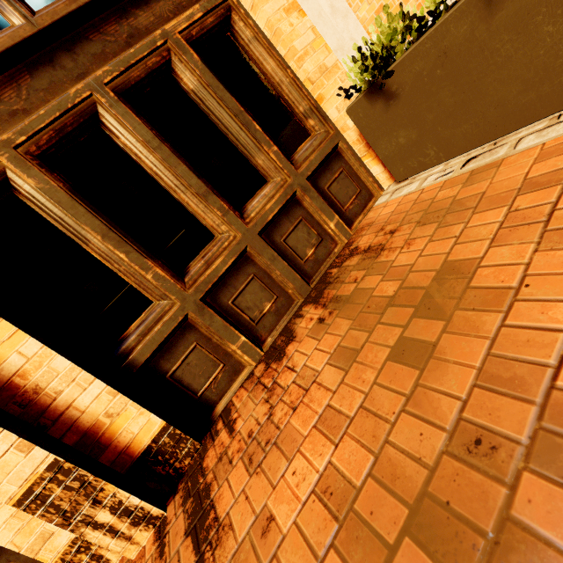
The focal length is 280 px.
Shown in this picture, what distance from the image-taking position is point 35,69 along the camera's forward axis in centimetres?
189

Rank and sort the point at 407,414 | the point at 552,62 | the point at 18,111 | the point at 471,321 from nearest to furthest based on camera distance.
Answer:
the point at 407,414 → the point at 471,321 → the point at 552,62 → the point at 18,111

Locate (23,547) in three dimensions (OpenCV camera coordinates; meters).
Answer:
(-1.50, 1.55, 1.64)

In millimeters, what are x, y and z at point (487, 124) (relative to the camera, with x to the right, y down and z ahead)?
(1385, -1055, 1891)

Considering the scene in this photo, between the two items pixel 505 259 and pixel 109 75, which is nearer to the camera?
pixel 505 259

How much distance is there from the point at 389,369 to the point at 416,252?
86 cm

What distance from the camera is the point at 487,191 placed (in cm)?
172

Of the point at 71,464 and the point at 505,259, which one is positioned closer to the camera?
the point at 505,259

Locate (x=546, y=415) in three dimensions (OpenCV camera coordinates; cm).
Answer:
(76, 39, 81)

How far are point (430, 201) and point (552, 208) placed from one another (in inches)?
35.0

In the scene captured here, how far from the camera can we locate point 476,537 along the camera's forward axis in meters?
0.74

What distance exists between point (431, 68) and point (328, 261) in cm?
160

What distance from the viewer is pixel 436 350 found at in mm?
1203

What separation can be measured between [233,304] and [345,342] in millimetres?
1063

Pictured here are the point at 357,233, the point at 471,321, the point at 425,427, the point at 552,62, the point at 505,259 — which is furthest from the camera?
the point at 357,233

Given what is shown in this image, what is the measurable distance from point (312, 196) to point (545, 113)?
1628mm

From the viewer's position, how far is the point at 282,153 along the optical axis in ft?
8.54

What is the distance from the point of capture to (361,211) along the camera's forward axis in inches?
117

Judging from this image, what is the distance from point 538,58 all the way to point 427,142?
753mm

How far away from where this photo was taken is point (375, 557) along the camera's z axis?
2.84 ft

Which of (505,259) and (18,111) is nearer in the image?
(505,259)

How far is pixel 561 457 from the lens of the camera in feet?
2.40

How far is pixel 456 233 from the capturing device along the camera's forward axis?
1.65 metres
